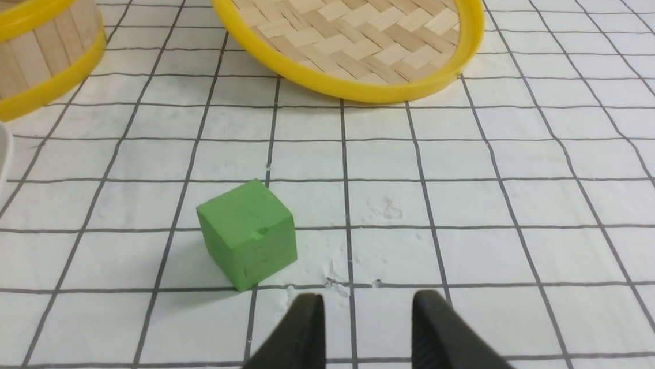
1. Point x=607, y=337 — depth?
24.0 cm
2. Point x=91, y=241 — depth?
28.5 cm
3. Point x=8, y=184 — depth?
31.9 cm
